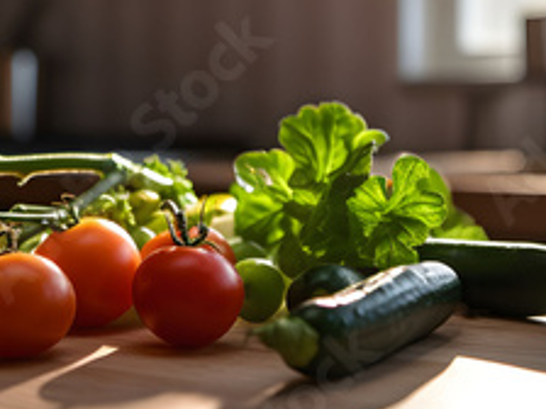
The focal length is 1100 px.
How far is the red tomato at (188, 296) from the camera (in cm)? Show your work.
Endpoints: (132, 296), (244, 296)
Actual size ≈ 7.2 cm
Size in the image = 244 - 132 = 112 px
Distance = focal length × actual size / size in the image = 1100 × 7.2 / 112 = 70.7 cm
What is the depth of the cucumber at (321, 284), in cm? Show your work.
Endpoints: (286, 306), (366, 275)
Actual size ≈ 5.9 cm
Size in the image = √((366 - 286)² + (306 - 275)²) = 86 px
Distance = focal length × actual size / size in the image = 1100 × 5.9 / 86 = 75.5 cm
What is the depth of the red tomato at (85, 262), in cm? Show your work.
Endpoints: (73, 225), (120, 317)
Actual size ≈ 7.3 cm
Size in the image = √((120 - 73)² + (317 - 225)²) = 103 px
Distance = focal length × actual size / size in the image = 1100 × 7.3 / 103 = 78.0 cm
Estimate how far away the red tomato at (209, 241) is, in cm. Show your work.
Endpoints: (140, 247), (234, 253)
Actual size ≈ 7.1 cm
Size in the image = √((234 - 140)² + (253 - 247)²) = 94 px
Distance = focal length × actual size / size in the image = 1100 × 7.1 / 94 = 83.1 cm
